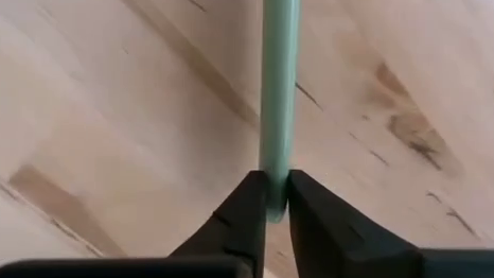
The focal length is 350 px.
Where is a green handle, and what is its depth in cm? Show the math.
Position in the image: (279, 80)
Opposite edges: (261, 78), (294, 79)
Apparent span = √((294 − 261)² + (79 − 78)²) = 33 px
True span ≈ 1.0 cm
Depth = focal length × true span ÷ apparent span = 350 × 1.0 ÷ 33 = 10.6 cm
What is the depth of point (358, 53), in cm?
11.6
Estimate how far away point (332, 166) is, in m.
0.131
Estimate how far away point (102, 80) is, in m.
0.117
